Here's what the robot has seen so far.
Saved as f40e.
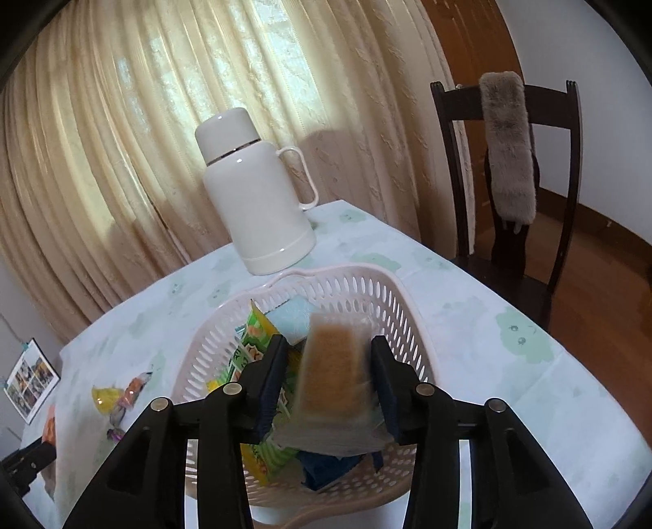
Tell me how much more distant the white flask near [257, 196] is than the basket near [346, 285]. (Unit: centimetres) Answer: 11.9
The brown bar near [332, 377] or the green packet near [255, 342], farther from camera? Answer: green packet
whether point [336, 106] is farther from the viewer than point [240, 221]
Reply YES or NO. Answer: YES
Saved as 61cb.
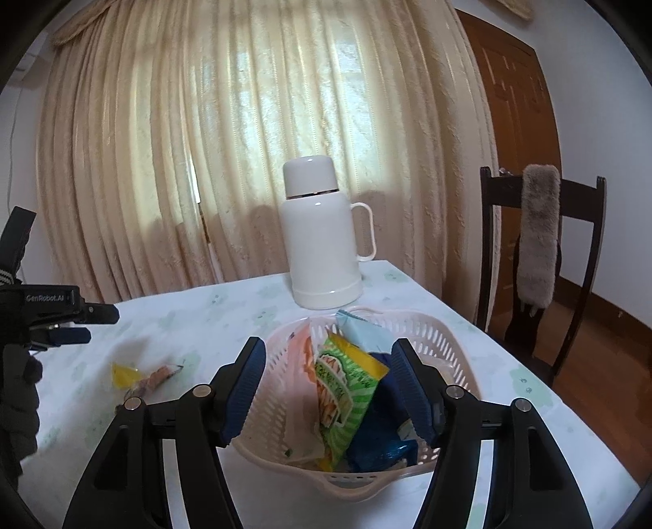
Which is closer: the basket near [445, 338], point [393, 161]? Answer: basket near [445, 338]
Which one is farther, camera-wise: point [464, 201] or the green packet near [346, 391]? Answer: point [464, 201]
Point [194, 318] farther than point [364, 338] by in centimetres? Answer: 25.5
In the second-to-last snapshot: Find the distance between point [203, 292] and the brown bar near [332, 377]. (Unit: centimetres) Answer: 36.4
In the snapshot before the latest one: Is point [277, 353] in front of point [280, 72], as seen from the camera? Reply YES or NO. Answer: YES
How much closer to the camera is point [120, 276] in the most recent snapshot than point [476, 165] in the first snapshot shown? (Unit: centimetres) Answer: 24.9
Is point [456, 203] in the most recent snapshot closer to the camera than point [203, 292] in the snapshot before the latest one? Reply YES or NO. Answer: NO
